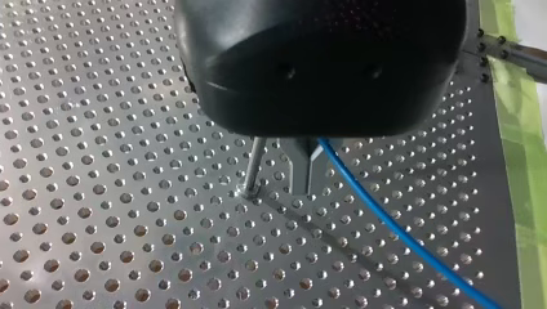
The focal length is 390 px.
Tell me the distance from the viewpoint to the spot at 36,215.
Roughly 265 mm.
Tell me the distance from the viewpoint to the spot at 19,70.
Roughly 329 mm.
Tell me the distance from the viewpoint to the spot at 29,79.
Roughly 326 mm.
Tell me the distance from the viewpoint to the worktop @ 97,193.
Roughly 285 mm.
